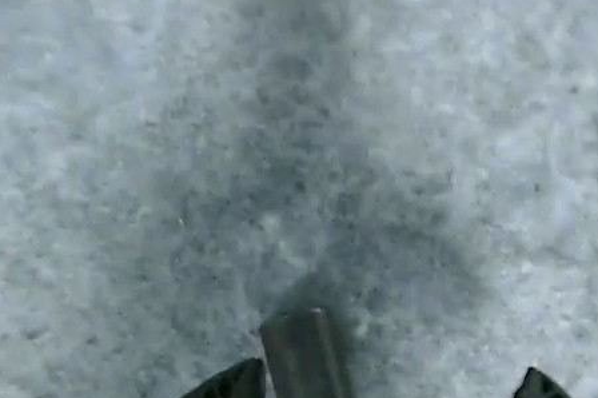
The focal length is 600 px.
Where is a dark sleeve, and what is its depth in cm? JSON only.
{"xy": [310, 387], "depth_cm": 13.9}
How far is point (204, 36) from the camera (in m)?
0.165
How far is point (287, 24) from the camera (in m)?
0.169
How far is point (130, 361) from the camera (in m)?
0.147
